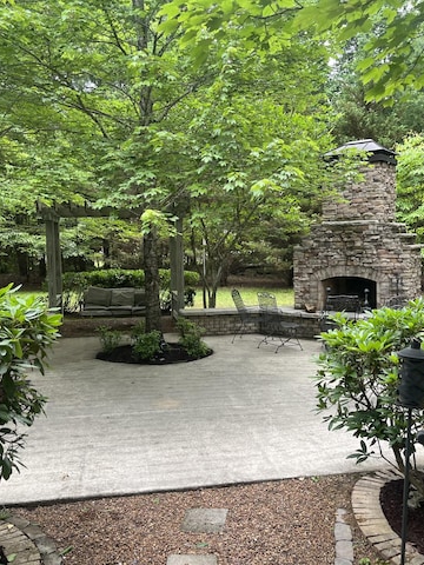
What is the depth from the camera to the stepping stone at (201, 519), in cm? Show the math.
Edge pixels: (182, 520), (226, 520)
Physical size parallel to the image plane ≈ 25.1 cm
Size in pixels = 226 - 182 = 44 px
Focal length ≈ 470 px
Depth = focal length × physical size / size in pixels = 470 × 25.1 / 44 = 268.1 cm
